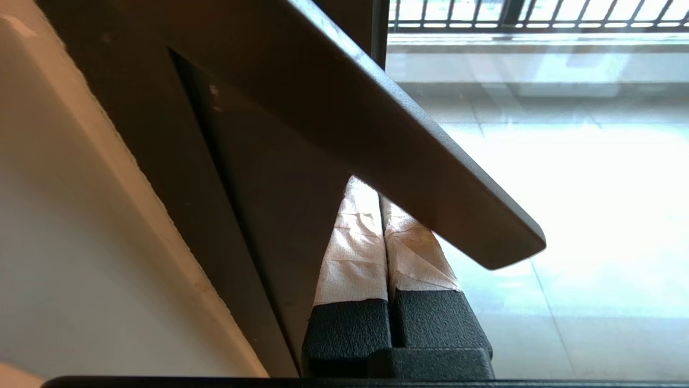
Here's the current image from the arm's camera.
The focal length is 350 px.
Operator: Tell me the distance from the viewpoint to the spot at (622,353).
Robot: 1.08 m
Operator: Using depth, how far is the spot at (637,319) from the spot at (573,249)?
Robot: 0.30 m
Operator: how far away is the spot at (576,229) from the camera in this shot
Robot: 1.43 m
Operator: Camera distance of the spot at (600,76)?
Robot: 2.01 m
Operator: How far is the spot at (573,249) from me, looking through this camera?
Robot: 1.36 m
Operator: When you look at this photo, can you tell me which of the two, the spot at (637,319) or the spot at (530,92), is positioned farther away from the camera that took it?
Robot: the spot at (530,92)
